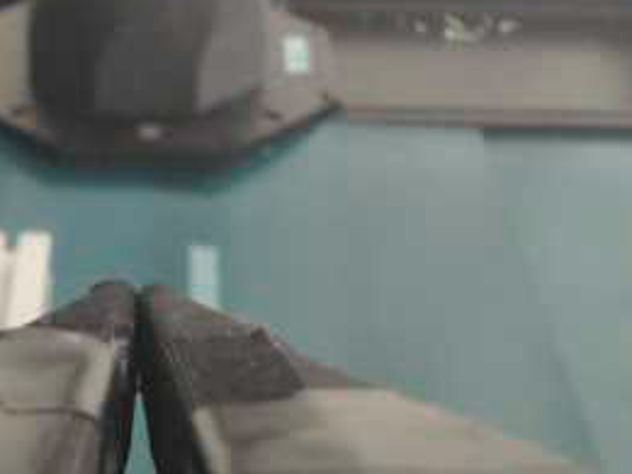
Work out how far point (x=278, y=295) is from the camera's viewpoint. Approximately 72.1 cm
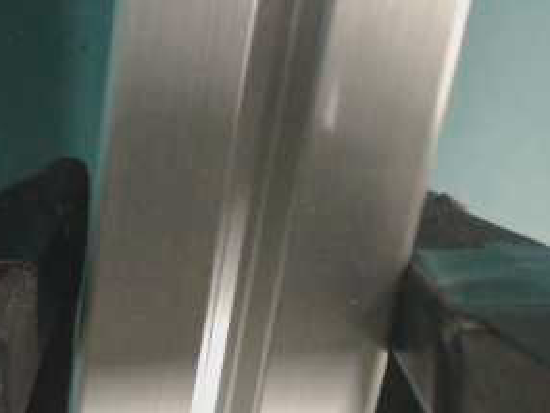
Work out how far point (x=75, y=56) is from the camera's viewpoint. Approximately 18.1 cm
